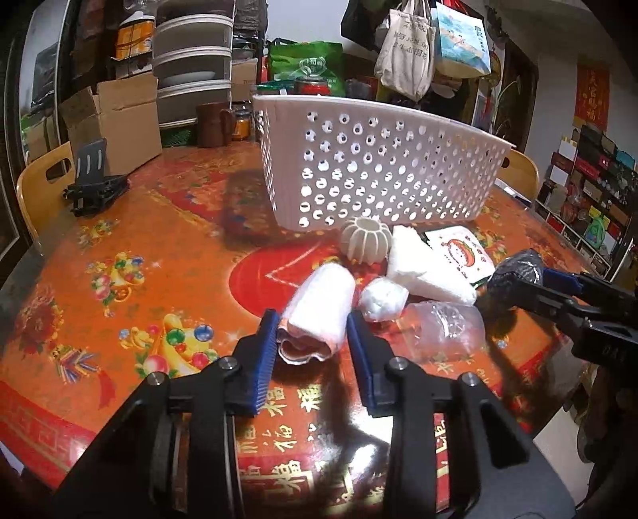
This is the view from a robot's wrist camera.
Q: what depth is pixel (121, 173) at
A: 34.9 cm.
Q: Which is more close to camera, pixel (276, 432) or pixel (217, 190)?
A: Pixel (276, 432).
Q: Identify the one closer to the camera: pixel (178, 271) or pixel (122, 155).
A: Pixel (178, 271).
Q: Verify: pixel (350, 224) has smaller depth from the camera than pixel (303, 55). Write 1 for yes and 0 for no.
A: 1
